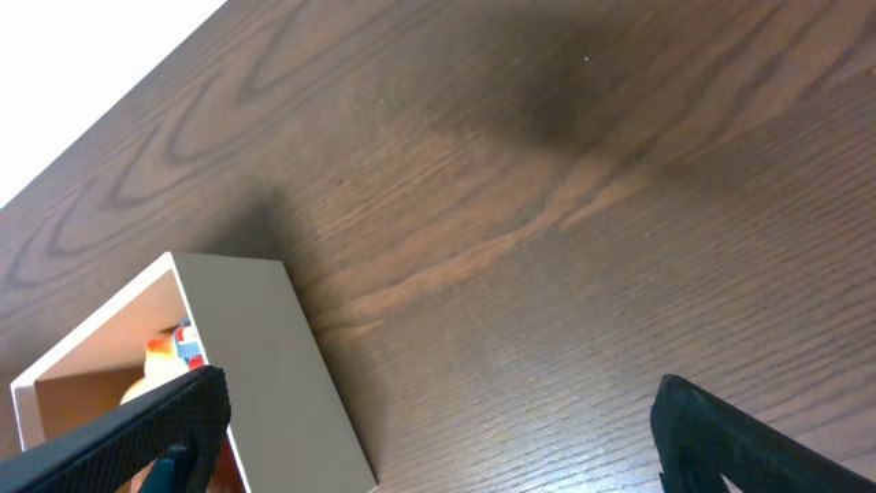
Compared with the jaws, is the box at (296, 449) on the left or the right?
left
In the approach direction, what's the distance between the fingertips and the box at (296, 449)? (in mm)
approx. 116 mm
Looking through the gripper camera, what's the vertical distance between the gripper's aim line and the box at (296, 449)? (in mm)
149 mm down
